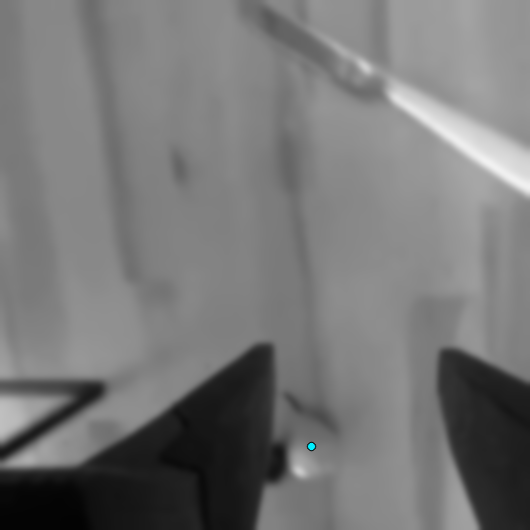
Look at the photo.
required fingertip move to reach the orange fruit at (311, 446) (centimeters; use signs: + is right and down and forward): -1.1, 13.5, 14.3
